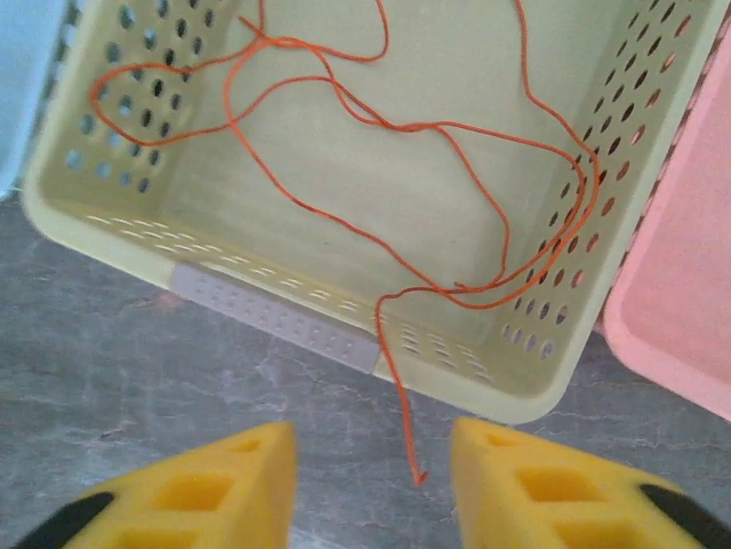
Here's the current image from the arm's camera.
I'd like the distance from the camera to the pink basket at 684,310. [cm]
23.2
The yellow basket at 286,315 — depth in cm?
15.6
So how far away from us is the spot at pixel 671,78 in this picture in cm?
15.6
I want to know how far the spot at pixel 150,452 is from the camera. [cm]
24.3
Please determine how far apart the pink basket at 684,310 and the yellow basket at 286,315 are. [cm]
20.9
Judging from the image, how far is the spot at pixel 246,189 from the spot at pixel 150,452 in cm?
15.3
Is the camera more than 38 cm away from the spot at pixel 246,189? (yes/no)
no
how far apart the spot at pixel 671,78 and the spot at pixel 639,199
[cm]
4.6
